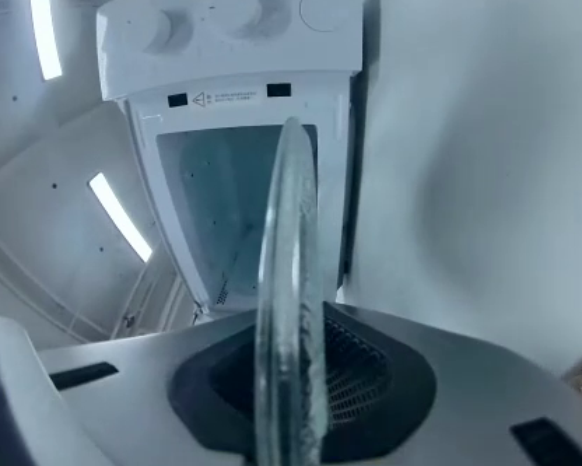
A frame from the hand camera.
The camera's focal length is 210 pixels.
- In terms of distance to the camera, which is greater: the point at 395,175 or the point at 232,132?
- the point at 232,132
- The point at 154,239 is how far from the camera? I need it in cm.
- approximately 323.7 cm
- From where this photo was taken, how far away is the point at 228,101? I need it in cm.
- approximately 16.8 cm
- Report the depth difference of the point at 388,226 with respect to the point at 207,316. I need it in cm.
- approximately -19.0 cm
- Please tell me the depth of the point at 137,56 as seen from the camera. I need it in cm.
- approximately 11.9 cm
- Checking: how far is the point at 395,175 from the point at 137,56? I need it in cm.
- approximately 22.7 cm
